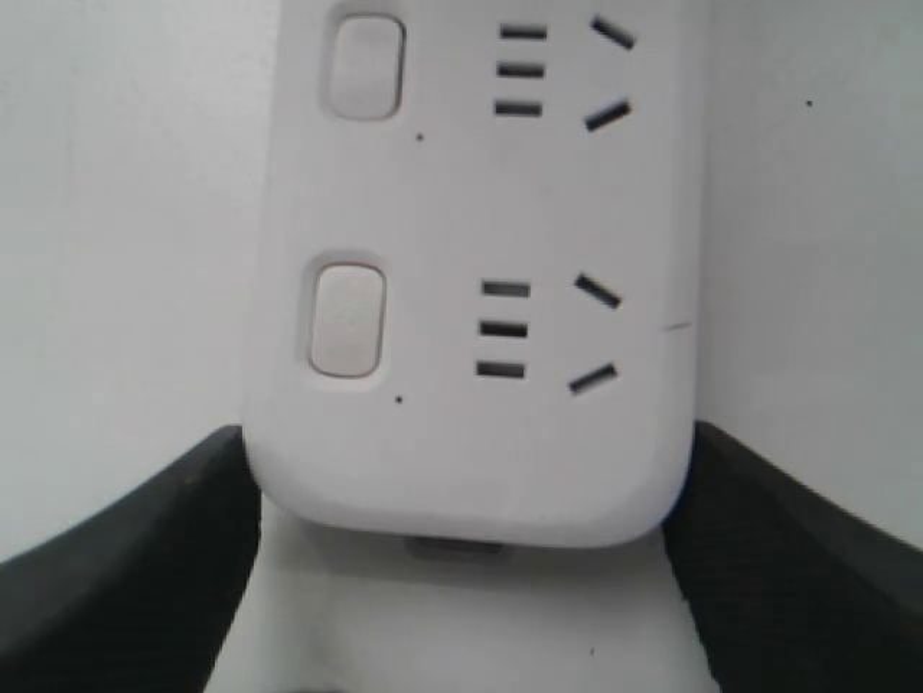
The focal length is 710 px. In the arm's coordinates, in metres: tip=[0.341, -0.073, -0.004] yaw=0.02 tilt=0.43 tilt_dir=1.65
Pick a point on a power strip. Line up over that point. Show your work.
Power strip: pixel (462, 435)
Going straight down, the gripper lands at: (468, 503)
Offset right in the picture ≈ -0.001 m
Offset up in the picture ≈ 0.012 m
Picture right, in the arm's axes = (cos(yaw), sin(yaw)) = (cos(0.02), sin(0.02)) = (1.000, 0.020)
Picture up, in the arm's axes = (-sin(yaw), cos(yaw)) = (-0.020, 1.000)
Move = offset right · picture right + offset up · picture up = -0.001 · (1.000, 0.020) + 0.012 · (-0.020, 1.000) = (-0.001, 0.012) m
Goal = tip + move = (0.341, -0.073) + (-0.001, 0.012) = (0.340, -0.061) m
Length of the move = √((-0.001)² + 0.012²) = 0.012 m
Already lined up (within 0.02 m)? 0.012 < 0.02, so yes
